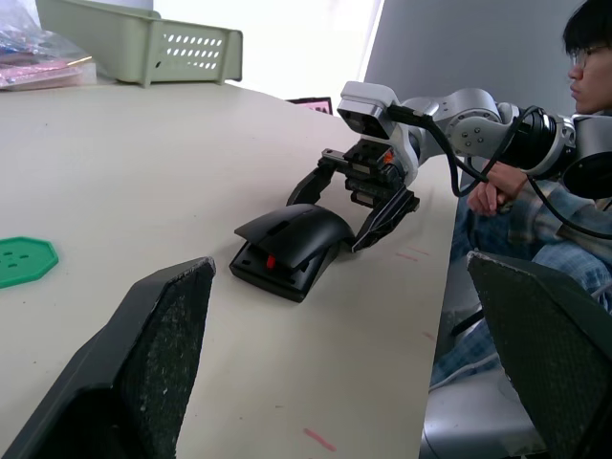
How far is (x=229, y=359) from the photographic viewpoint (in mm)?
193

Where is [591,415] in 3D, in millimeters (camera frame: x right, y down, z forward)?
(47, 31, 61)

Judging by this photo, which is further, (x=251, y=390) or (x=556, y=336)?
(x=251, y=390)

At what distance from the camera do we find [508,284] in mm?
84

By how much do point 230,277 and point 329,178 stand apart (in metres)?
0.16

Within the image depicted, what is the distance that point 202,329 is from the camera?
93 mm

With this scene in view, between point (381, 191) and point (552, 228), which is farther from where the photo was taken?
point (552, 228)

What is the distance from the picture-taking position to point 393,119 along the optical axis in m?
0.30

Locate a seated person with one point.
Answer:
(535, 205)

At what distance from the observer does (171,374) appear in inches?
2.82

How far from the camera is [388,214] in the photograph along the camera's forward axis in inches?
12.23

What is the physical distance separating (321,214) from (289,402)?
14.8 centimetres

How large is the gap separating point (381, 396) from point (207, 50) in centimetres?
76.5

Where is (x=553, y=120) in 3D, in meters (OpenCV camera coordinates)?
(0.238, -0.105, 0.357)

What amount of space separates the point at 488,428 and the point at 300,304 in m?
0.31

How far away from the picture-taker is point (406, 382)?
0.21 m

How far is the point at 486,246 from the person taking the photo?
0.90 m

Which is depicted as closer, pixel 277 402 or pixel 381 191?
pixel 277 402
